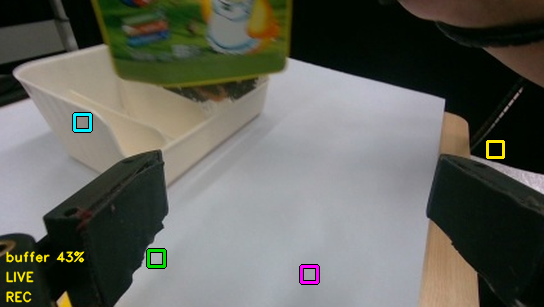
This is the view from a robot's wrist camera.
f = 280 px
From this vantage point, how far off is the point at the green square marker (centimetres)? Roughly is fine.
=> 21 centimetres
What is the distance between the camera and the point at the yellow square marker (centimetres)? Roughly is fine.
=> 120 centimetres
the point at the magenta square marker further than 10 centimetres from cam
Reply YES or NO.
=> YES
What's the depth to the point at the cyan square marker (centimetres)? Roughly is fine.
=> 21 centimetres
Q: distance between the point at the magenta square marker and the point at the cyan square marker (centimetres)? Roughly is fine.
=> 21 centimetres
